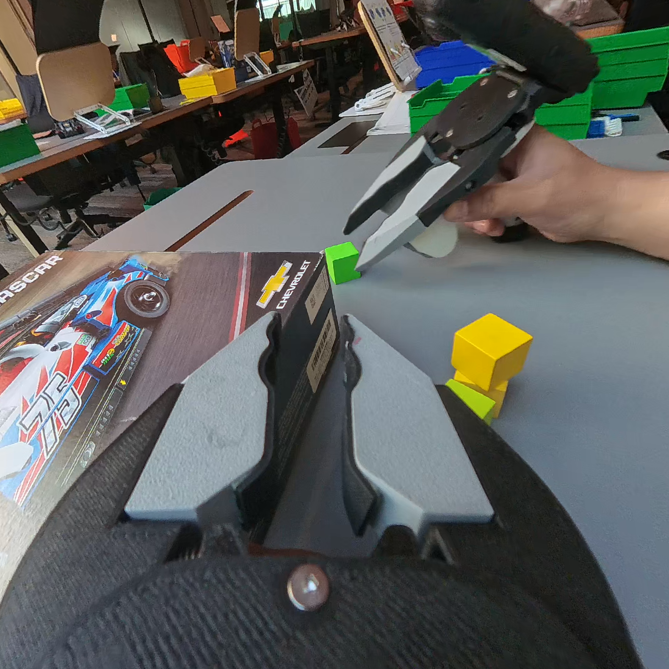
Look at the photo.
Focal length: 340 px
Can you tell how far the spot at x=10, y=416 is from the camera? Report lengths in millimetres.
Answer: The depth is 152 mm.
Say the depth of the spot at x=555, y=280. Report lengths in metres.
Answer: It's roughly 0.280 m from the lens.
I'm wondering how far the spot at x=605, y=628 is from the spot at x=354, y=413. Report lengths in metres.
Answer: Just about 0.054 m.
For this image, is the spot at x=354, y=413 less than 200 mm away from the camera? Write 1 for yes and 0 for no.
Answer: 1
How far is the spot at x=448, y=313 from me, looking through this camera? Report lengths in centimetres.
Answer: About 26.8 cm from the camera.
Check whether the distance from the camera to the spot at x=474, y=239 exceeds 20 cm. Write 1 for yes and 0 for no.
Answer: 1
